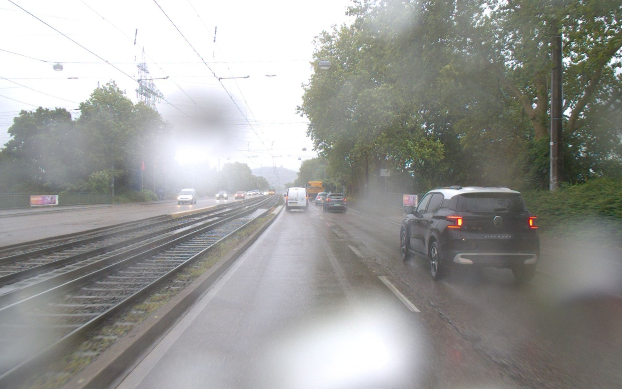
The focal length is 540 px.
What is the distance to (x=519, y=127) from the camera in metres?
29.1

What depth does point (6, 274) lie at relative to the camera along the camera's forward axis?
11.7 meters

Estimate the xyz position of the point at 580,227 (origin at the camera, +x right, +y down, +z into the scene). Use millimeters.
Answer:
(8133, 958, 16181)

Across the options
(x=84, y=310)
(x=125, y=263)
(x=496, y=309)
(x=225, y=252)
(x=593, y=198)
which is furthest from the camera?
(x=593, y=198)

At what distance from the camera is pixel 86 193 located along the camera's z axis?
61.4 m

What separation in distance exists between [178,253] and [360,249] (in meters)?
5.07

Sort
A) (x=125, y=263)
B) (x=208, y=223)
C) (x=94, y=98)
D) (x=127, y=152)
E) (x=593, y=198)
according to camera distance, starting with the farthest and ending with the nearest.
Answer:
(x=94, y=98) > (x=127, y=152) > (x=208, y=223) > (x=593, y=198) > (x=125, y=263)

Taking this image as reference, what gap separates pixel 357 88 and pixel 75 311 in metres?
49.2

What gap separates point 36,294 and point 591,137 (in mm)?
19474

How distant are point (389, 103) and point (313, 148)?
15.9 meters

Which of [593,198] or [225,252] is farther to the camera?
[593,198]

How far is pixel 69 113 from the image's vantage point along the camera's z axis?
212 feet

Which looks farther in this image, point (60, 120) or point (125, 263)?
point (60, 120)

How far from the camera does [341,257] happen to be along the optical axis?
491 inches

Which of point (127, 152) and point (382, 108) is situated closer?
point (382, 108)

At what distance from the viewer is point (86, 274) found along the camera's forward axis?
11.4 metres

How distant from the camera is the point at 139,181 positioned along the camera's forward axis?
78.0 metres

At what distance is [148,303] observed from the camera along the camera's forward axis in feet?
27.5

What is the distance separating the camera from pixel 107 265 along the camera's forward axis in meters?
12.7

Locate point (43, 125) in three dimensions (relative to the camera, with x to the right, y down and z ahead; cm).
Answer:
(-3147, -775, 6344)

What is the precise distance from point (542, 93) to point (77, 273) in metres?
15.2

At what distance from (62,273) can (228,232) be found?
38.3ft

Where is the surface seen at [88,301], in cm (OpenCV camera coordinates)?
(-363, 166, 883)
